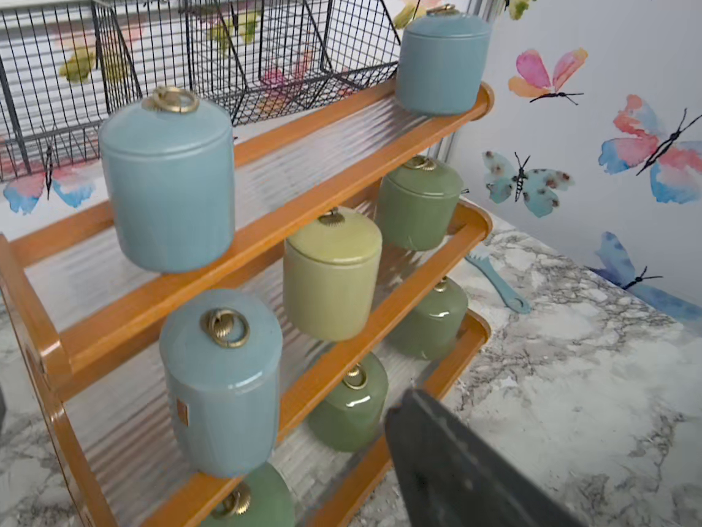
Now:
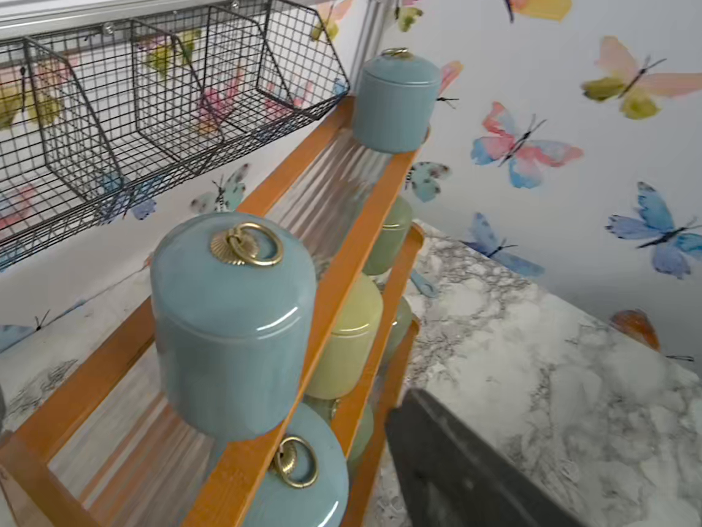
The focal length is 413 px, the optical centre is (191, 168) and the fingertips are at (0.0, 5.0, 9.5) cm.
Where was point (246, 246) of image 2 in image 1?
[169, 101]
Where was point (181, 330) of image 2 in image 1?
[113, 158]
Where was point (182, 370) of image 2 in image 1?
[118, 197]
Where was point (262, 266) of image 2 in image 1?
[177, 112]
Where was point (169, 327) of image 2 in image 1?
[107, 160]
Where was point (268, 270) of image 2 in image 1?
[183, 115]
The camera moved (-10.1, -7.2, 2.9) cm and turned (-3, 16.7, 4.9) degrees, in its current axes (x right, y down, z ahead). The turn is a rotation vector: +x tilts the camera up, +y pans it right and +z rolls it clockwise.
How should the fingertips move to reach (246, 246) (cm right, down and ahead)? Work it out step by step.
In image 1: (169, 101)
Lens distortion: small
With the camera's turn undone = (169, 101) rotated by (3, -16.7, -4.9) degrees = (35, 81)
Parallax in x = 35 - 246 = -211 px
Pixels from centre = 35 - 191 = -156 px
Depth = (focal length * move right - pixels from centre * move ahead) / parallax = (413 * (-10.1) - (-156) * 2.9) / (-211) = (-4171.3 - (-452.4)) / (-211) = -3718.9 / (-211) = 17.6 cm
Right of the camera ~ 2.3 cm
Down from the camera ~ 3.1 cm
Offset = (right, down, depth) - fingertips = (2.3, 3.1, 17.6) - (0.0, 5.0, 9.5) = (2.3, -1.9, 8.1) cm
Between the fingers? no
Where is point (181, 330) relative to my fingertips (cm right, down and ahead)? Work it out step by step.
In image 1: (113, 158)
Lens distortion: small
With the camera's turn undone = (113, 158) rotated by (3, -16.7, -4.9) degrees = (-25, 147)
Parallax in x = -25 - 181 = -206 px
Pixels from centre = -25 - 191 = -216 px
Depth = (focal length * move right - pixels from centre * move ahead) / parallax = (413 * (-10.1) - (-216) * 2.9) / (-206) = (-4171.3 - (-626.4)) / (-206) = -3544.9 / (-206) = 17.2 cm
Right of the camera ~ -0.4 cm
Down from the camera ~ 6.3 cm
Offset = (right, down, depth) - fingertips = (-0.4, 6.3, 17.2) - (0.0, 5.0, 9.5) = (-0.4, 1.3, 7.7) cm
Between the fingers? no
